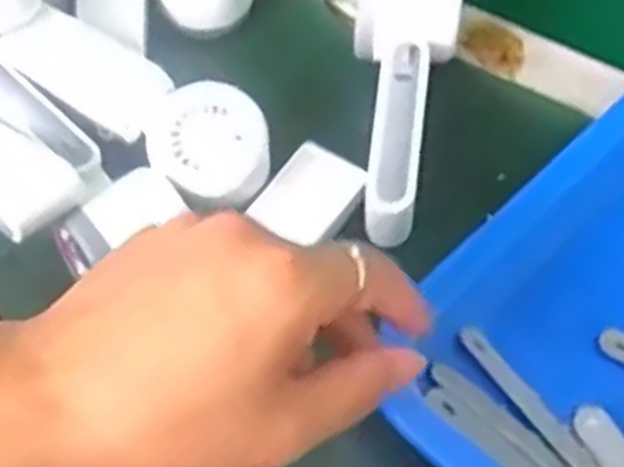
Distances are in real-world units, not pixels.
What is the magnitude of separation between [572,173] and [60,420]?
30.5cm

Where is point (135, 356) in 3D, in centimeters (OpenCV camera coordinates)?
(-5.0, 3.5, 25.0)

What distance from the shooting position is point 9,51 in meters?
0.474

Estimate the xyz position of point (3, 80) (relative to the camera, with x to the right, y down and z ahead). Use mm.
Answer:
(-169, -85, 478)

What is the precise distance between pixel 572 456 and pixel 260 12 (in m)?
0.312

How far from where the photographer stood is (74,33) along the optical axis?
0.495 metres

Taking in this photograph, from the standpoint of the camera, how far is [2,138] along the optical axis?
45.8 centimetres

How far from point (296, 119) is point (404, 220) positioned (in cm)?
16.3

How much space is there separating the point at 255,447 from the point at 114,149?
23.6cm

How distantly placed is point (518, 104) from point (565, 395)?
18.2 centimetres

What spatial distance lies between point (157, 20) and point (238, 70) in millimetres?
67

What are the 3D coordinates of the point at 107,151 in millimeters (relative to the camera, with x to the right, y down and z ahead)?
(-106, -43, 458)

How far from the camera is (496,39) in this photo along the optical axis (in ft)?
1.825

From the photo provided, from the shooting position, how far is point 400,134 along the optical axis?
17.97 inches

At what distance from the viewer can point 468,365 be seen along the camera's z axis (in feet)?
1.410

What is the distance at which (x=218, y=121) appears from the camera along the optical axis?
0.434m

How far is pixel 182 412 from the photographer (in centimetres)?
25.5

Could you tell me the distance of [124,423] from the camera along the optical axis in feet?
0.816
